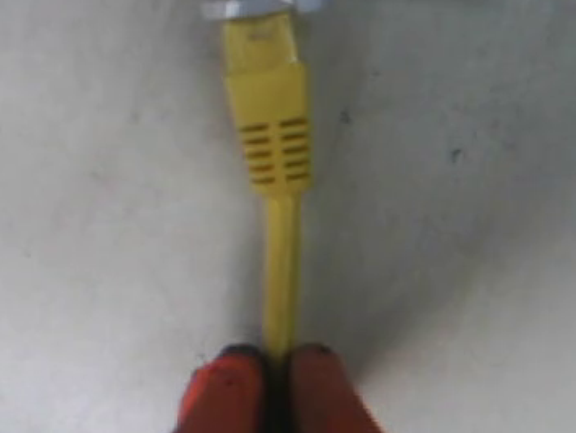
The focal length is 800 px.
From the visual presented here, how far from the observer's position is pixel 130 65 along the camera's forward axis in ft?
0.398

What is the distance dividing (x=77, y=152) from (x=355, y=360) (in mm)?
56

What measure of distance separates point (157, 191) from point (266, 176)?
23mm

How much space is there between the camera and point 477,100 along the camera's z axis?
0.125 meters

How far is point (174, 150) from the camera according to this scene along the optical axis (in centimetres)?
12.4

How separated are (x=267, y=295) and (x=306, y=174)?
2.4cm

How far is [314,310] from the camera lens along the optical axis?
13.0cm

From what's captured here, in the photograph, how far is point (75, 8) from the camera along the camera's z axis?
0.119 m

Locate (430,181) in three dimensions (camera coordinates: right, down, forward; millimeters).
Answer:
(23, -6, 127)

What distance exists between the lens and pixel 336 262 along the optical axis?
12.8 cm

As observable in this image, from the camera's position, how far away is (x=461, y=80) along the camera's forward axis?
0.124m

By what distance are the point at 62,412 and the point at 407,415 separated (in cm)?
5.6

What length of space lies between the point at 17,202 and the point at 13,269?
0.035 feet

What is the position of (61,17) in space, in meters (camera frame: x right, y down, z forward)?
(-0.034, -0.030, 0.119)

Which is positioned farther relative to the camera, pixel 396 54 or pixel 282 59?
pixel 396 54

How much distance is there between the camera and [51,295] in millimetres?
127

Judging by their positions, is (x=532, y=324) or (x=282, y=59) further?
(x=532, y=324)

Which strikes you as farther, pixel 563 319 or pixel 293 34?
pixel 563 319

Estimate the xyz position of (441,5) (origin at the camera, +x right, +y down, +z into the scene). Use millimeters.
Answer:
(23, -32, 122)

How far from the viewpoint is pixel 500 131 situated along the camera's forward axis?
0.126 m
